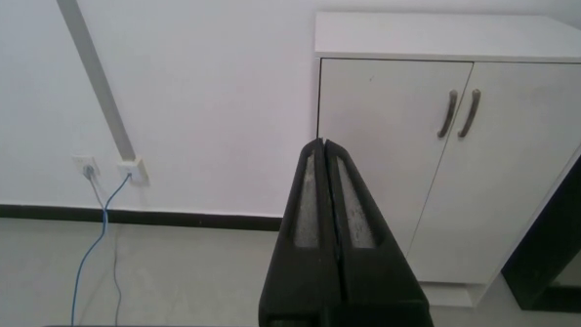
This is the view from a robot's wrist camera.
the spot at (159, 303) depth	1119mm
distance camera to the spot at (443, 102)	616mm
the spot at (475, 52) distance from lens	565mm
